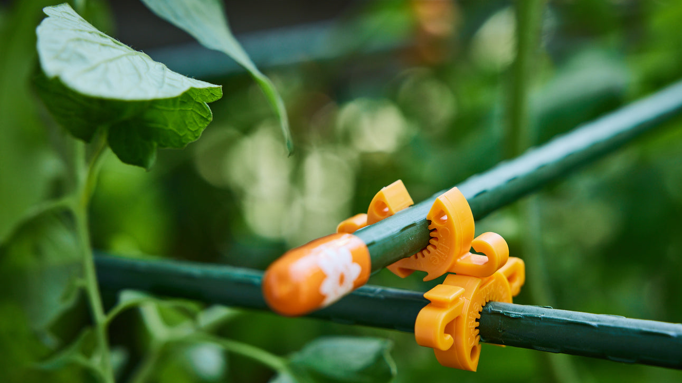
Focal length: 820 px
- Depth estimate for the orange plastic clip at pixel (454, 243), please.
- 17.6 centimeters
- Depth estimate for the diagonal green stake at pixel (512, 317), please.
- 17.5 centimeters
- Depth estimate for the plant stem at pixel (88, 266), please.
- 22.6 centimeters
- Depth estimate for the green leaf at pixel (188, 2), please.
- 22.7 centimeters
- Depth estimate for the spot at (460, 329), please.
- 17.4 centimeters
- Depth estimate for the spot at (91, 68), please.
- 16.3 centimeters
